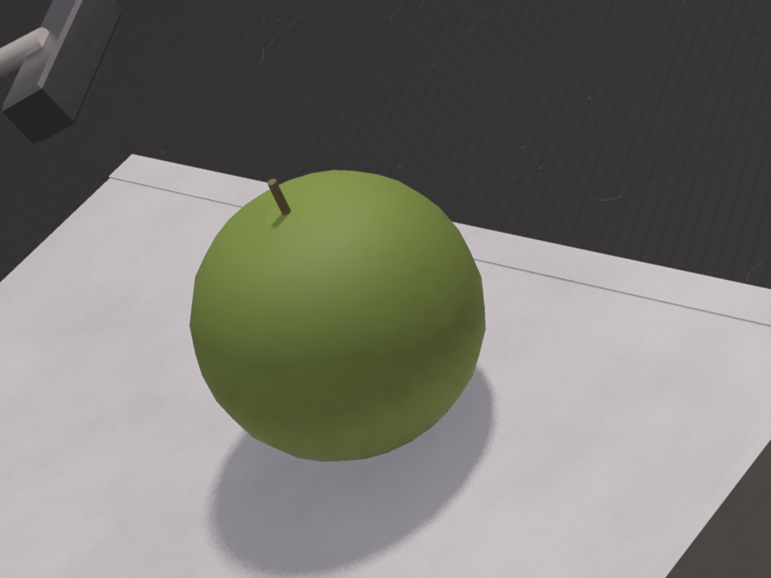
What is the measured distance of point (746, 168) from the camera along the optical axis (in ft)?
4.092

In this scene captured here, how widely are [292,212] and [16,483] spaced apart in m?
0.139

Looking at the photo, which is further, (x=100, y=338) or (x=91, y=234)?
(x=91, y=234)

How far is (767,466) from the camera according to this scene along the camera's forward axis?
1.843ft

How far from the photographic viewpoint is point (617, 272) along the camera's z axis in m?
0.633

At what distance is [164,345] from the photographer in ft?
2.255

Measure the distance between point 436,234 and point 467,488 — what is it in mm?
67

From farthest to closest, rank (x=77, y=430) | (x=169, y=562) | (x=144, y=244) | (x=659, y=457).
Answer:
(x=144, y=244), (x=77, y=430), (x=169, y=562), (x=659, y=457)

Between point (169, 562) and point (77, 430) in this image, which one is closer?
point (169, 562)

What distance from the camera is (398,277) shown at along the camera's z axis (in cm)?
56.9

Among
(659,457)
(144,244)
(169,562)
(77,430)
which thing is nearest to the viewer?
(659,457)

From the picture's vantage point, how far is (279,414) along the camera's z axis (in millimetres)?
576

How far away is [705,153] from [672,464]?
72.4cm

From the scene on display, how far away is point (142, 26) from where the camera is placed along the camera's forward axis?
5.382ft

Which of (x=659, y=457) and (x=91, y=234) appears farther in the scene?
(x=91, y=234)

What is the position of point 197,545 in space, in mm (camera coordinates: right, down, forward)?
(-51, 69, 610)

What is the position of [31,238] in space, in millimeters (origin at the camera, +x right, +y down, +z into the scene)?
(-230, -33, 1468)

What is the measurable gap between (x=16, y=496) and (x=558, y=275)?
17.0 cm

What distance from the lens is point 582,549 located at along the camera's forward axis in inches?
21.86

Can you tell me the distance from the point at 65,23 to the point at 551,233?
0.348 metres

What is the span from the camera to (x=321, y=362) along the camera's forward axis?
56.5 centimetres

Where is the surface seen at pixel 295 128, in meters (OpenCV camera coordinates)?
(-0.058, -0.104, 1.454)

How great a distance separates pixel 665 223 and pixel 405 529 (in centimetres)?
67.6
